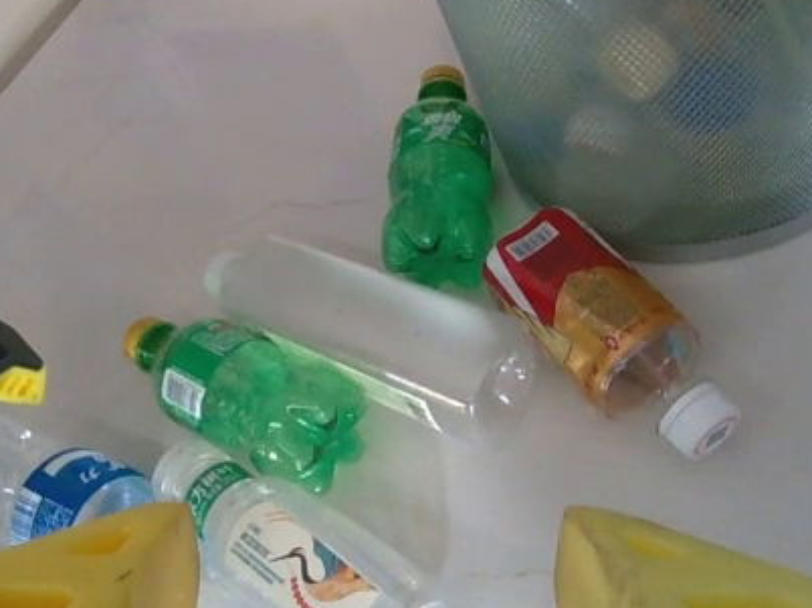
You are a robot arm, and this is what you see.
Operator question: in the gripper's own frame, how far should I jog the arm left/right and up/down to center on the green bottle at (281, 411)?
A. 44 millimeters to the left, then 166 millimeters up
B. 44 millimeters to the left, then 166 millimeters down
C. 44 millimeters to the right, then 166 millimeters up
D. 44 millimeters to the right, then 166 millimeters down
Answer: B
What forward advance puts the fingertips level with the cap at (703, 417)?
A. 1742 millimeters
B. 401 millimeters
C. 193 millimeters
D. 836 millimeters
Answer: C
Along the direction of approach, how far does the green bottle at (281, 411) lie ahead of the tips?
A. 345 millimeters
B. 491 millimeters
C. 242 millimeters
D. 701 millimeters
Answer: C
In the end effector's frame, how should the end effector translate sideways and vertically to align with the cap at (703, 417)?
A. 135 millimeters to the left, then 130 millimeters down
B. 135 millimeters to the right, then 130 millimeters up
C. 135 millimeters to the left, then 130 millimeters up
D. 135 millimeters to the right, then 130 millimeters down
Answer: D
